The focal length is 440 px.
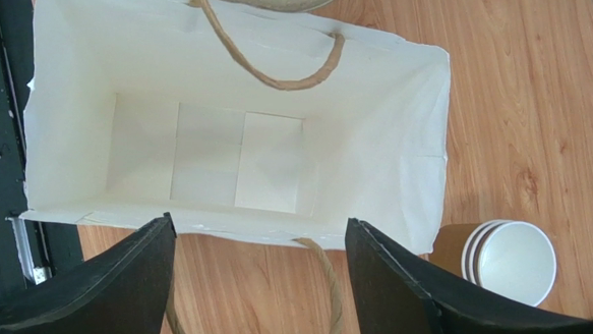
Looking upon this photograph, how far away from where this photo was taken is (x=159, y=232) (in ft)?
0.419

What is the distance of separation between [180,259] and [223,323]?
3.41 inches

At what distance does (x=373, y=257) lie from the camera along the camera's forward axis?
118 mm

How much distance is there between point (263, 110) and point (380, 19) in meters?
0.189

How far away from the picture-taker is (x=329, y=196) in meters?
0.471

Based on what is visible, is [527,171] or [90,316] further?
[527,171]

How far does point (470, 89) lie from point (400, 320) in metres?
0.534

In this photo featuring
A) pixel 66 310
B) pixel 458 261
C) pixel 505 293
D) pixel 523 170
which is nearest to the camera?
pixel 66 310

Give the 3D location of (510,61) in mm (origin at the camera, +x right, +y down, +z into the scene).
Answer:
(276, -136, 593)

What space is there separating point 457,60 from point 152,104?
1.244 ft

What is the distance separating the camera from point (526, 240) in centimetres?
44.8

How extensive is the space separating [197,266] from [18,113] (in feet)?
0.803

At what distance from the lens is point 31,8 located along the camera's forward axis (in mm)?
436

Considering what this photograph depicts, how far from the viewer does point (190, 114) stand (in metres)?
0.475

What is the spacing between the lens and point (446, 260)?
494 mm

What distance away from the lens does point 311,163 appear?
510mm

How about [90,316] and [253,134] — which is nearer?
[90,316]

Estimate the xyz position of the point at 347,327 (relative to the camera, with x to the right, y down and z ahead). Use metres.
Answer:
(0.059, 0.189, 0.518)

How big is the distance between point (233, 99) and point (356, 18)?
191 mm

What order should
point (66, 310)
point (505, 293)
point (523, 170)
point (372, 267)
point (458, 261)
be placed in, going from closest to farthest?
point (66, 310), point (372, 267), point (505, 293), point (458, 261), point (523, 170)

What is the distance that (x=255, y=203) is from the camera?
0.492 meters

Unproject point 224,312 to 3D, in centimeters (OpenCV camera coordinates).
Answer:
(-8.1, 16.1, 47.8)

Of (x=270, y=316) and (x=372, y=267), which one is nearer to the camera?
(x=372, y=267)
